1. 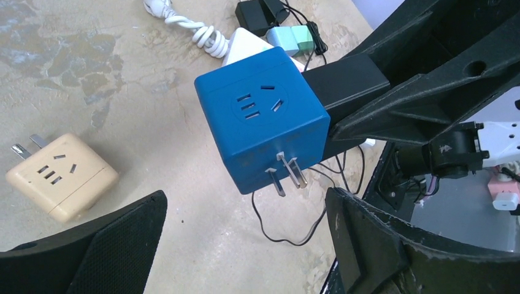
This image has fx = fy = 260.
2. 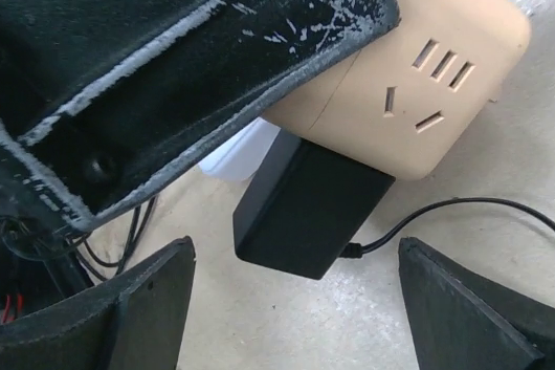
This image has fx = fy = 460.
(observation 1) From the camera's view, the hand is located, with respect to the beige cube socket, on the right.
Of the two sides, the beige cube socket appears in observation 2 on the right.
